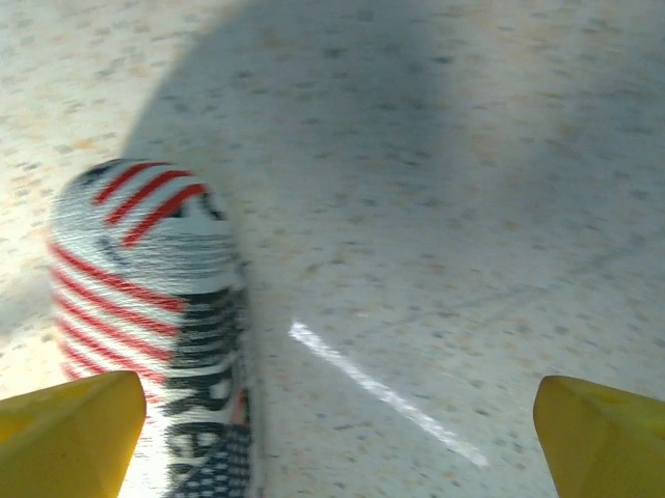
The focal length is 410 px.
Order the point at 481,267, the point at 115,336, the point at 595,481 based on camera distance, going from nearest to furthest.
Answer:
the point at 595,481 < the point at 115,336 < the point at 481,267

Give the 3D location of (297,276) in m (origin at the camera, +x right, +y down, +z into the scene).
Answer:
(-0.013, 0.010, 0.149)

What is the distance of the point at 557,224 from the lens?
13.9cm

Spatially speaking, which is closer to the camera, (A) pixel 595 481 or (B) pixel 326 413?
(A) pixel 595 481

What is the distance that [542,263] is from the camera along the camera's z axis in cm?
14.2

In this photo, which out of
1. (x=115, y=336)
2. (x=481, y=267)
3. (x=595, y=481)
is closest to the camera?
(x=595, y=481)

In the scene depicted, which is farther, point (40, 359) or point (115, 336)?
point (40, 359)

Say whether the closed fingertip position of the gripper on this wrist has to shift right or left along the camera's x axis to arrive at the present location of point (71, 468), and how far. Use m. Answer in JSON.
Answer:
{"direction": "left", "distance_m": 0.047}

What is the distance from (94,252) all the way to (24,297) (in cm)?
7.0

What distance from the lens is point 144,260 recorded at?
114mm

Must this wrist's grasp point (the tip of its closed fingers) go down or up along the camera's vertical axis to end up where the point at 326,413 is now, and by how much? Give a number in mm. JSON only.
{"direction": "down", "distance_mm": 32}

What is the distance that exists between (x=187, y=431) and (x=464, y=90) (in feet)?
0.455

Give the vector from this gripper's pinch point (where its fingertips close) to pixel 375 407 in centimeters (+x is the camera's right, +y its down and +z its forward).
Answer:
(1.6, 2.9, 6.6)

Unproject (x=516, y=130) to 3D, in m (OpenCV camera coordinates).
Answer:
(0.061, -0.039, 0.132)

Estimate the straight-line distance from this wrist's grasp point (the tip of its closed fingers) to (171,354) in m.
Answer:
0.055

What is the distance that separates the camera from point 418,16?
0.415ft

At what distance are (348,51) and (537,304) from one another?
0.361 ft

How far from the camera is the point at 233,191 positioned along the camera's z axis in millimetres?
143

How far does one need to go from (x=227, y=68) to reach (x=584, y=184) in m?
0.126

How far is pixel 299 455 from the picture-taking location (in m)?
0.167

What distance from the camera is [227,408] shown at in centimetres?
12.7

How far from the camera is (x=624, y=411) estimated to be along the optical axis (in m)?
0.072

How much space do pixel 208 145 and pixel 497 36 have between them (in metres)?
0.101

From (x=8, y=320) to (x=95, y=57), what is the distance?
0.109 meters

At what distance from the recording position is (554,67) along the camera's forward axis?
127 millimetres

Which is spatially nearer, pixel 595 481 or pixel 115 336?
pixel 595 481

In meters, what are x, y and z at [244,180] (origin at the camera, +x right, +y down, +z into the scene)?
(-0.031, -0.024, 0.142)
